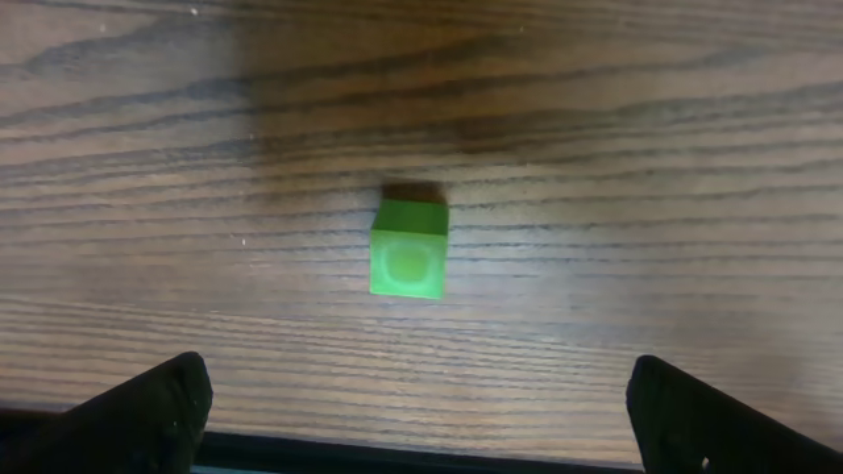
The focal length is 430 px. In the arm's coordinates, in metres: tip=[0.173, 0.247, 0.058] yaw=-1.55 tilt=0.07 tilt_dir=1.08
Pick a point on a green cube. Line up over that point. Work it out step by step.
Green cube: at (410, 250)
Where the gripper would land: (432, 264)
Error right in the picture: about -0.007 m
Error up in the picture: about 0.004 m
Picture right, in the arm's axes = (cos(yaw), sin(yaw)) = (cos(-1.55), sin(-1.55)) = (0.021, -1.000)
Picture up, in the arm's axes = (-sin(yaw), cos(yaw)) = (1.000, 0.021)
Move = error right * picture right + error up * picture up = -0.007 * (0.021, -1.000) + 0.004 * (1.000, 0.021) = (0.004, 0.007) m
Target = tip + move = (0.173, 0.247) + (0.004, 0.007) = (0.177, 0.254) m
Distance to move = sqrt(0.004^2 + 0.007^2) = 0.008 m
Already lined up (within 0.02 m)? 0.008 < 0.02, so yes
